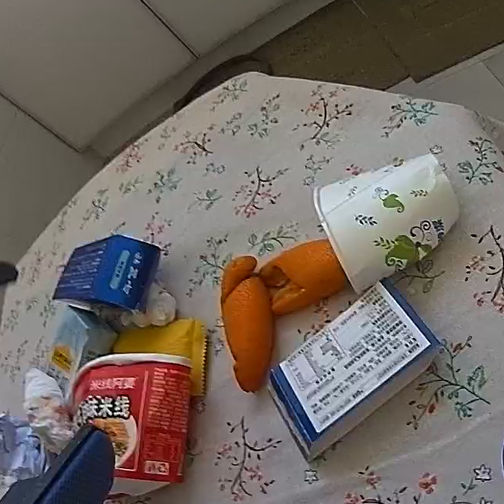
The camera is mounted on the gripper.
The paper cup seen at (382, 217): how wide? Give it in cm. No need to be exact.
8 cm.

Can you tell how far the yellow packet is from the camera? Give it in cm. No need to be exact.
35 cm.

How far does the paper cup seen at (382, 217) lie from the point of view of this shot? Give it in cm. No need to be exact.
28 cm.

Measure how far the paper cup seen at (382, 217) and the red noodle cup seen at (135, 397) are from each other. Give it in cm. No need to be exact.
20 cm.

